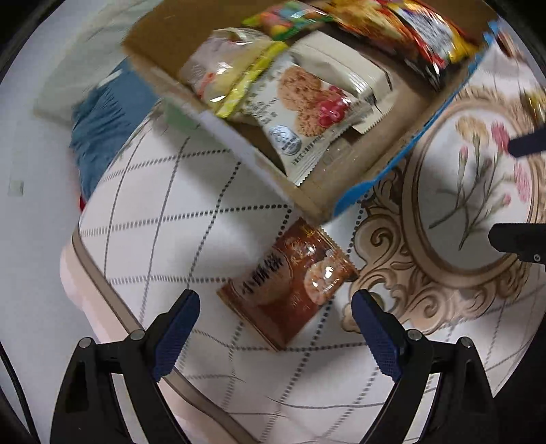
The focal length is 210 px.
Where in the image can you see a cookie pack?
(300,113)

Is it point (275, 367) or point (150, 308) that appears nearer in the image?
point (275, 367)

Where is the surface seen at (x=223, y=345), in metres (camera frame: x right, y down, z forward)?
(-0.042, 0.093, 0.150)

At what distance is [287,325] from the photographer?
14.5 centimetres

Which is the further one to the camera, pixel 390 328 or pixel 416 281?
pixel 416 281

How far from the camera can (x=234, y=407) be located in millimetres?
156

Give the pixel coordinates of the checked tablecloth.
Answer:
[177, 219]

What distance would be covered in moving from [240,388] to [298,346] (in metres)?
0.067

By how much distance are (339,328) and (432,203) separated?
0.122m

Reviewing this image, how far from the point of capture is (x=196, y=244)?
0.165 metres

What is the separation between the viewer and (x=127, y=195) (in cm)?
17.0

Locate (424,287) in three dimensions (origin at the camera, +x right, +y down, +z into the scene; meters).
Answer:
(0.113, 0.043, 0.125)

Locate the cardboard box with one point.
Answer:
(345, 178)

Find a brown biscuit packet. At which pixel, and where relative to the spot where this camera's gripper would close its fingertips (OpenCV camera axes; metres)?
(287, 283), offset (0.009, 0.003, 0.017)

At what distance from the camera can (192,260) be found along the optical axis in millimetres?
164

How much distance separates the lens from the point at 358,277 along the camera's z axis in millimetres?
144

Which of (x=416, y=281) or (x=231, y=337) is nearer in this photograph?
(x=416, y=281)

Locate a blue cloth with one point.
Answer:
(96,137)

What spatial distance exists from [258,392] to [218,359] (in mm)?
45

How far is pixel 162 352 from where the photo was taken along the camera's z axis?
0.208 ft

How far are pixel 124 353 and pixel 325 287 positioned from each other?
12.9 centimetres

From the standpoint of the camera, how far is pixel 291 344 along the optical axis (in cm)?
14.3
